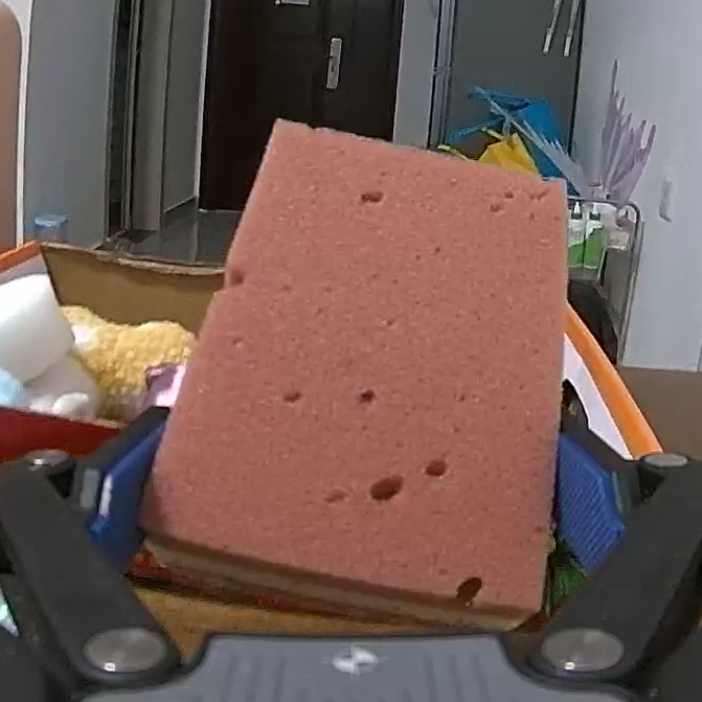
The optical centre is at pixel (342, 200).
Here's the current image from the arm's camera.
**Using a camera-centered coordinate system with x right, y up, z backward, where is the pink sponge, in meters?**
[0.001, -0.030, -0.125]

**Roughly where is the fluffy yellow plush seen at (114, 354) relative to the camera, in meters? Use x right, y up, z backward for the axes and give x, y, z.**
[-0.116, -0.055, -0.358]

